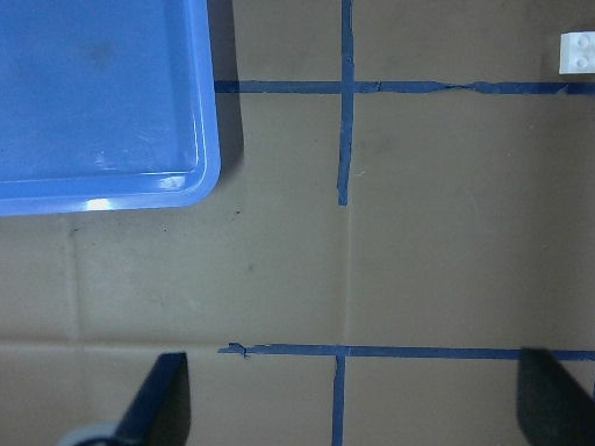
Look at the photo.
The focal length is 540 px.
left/right shift for the tray at (x=206, y=122) = left by 10 cm
gripper advance needed to reach the tray at (x=206, y=122) = 28 cm
gripper-frame vertical shift to the tray at (x=206, y=122) = up by 6 cm
